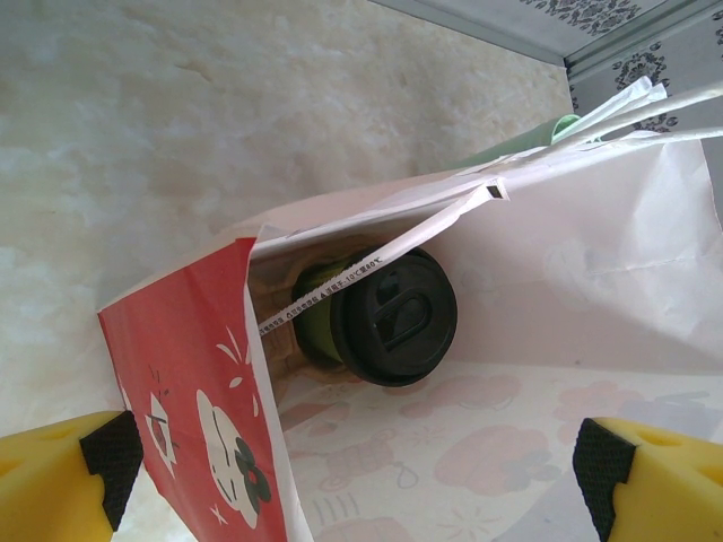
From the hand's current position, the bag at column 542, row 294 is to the right.
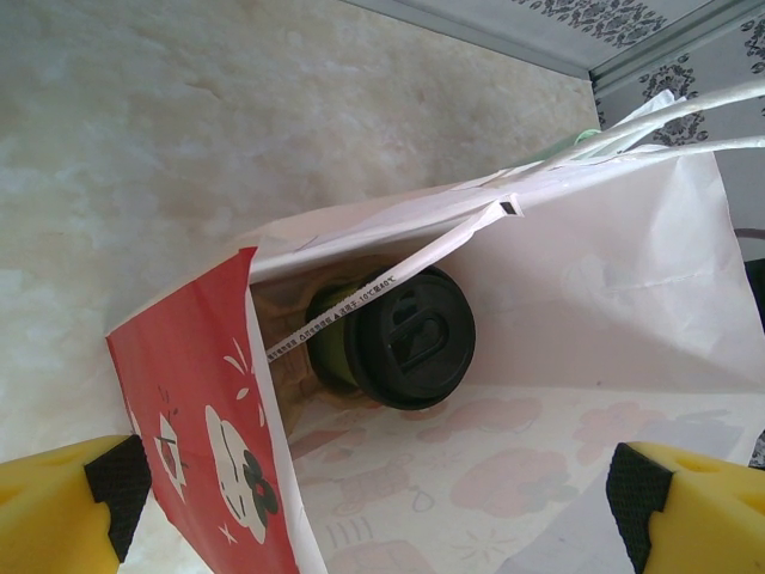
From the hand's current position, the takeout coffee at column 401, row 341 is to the right.
